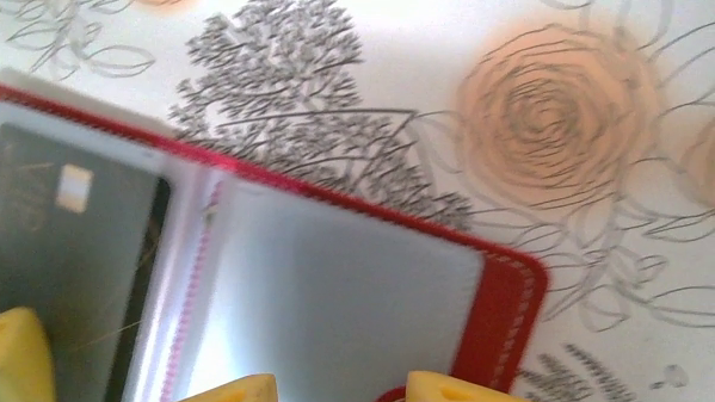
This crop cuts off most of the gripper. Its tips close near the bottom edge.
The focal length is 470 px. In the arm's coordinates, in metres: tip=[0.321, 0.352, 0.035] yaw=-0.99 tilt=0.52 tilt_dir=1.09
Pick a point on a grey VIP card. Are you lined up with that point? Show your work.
Grey VIP card: at (74, 216)
Going straight down, the gripper lands at: (363, 365)
Gap right in the picture ~ -0.082 m
Gap up in the picture ~ 0.038 m
Picture right, in the arm's axes = (cos(yaw), sin(yaw)) = (cos(-0.99), sin(-0.99)) = (0.549, -0.836)
Picture up, in the arm's axes = (-sin(yaw), cos(yaw)) = (0.836, 0.549)
Move = gap right * picture right + gap up * picture up = -0.082 * (0.549, -0.836) + 0.038 * (0.836, 0.549) = (-0.013, 0.089) m
Target = tip + move = (0.321, 0.352) + (-0.013, 0.089) = (0.308, 0.441) m
Distance to move = sqrt((-0.013)**2 + 0.089**2) = 0.090 m
Lined up (within 0.02 m)? 0.090 >= 0.02, so no
